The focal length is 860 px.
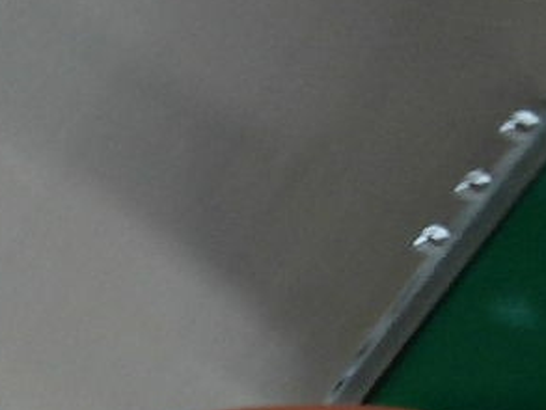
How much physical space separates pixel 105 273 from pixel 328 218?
0.238 feet

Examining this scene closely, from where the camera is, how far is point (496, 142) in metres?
0.24

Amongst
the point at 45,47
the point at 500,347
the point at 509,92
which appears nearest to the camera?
the point at 500,347

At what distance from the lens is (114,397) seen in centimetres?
27.3

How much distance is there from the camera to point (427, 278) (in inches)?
7.26

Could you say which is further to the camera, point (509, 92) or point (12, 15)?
point (12, 15)

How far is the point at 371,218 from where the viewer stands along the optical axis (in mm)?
253

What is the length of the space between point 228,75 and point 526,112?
0.08 m

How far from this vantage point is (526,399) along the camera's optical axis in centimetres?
18.0

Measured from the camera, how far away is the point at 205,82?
0.26 meters

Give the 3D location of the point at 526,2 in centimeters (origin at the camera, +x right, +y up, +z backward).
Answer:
(6.8, 5.4, -24.0)

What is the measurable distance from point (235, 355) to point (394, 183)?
7.1 centimetres

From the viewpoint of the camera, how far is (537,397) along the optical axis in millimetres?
180

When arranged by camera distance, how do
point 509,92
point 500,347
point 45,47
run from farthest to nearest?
point 45,47 → point 509,92 → point 500,347

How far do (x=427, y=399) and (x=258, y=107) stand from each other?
107mm

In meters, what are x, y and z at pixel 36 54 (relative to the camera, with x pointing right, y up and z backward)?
(-0.072, 0.045, -0.265)

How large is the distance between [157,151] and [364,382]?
108 mm

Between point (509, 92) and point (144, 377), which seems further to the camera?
point (144, 377)

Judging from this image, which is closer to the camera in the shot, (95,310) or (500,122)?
(500,122)

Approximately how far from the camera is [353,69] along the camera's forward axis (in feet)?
0.82

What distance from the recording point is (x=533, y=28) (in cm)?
24.0

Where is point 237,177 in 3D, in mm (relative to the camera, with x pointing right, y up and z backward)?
(-11, 8, -259)

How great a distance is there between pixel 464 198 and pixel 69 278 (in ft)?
0.41
